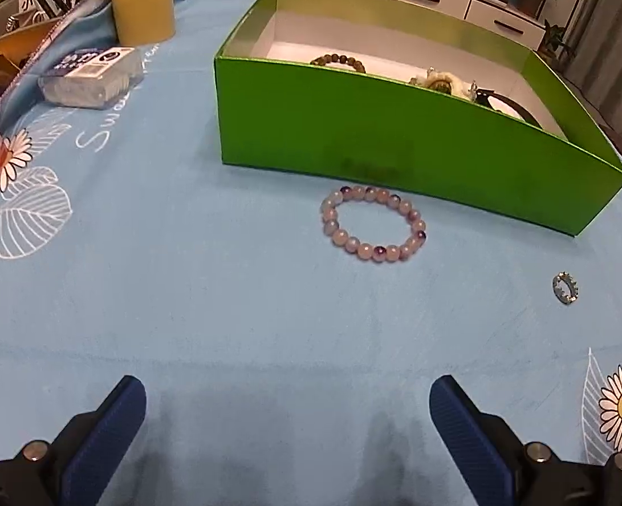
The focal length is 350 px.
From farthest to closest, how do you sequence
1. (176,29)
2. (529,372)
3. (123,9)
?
1. (176,29)
2. (123,9)
3. (529,372)

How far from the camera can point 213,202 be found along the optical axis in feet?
0.62

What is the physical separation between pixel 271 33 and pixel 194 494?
0.36 meters

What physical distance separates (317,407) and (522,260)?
0.16 meters

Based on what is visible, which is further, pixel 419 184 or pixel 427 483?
pixel 419 184

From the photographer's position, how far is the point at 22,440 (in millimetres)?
102

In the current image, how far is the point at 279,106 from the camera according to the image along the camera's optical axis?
17.0cm

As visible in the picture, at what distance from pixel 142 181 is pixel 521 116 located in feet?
1.01

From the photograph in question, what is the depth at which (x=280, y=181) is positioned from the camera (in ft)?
0.67

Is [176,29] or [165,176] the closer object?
[165,176]

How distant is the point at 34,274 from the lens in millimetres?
149

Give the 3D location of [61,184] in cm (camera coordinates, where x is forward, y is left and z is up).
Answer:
(18.5, 16.2, 4.9)

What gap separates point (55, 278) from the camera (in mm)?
150

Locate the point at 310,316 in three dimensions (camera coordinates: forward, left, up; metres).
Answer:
(0.160, 0.000, -0.029)

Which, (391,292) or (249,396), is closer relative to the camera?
(249,396)

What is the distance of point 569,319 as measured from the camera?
180 millimetres

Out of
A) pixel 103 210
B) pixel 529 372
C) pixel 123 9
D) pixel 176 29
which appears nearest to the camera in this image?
pixel 529 372

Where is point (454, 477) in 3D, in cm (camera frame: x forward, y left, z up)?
(12.4, -6.7, -9.8)

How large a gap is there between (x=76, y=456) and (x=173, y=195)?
155mm

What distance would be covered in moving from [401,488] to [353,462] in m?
0.03

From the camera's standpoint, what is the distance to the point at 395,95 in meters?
0.16

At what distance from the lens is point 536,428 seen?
13.9 cm

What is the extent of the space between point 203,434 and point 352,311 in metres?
0.09
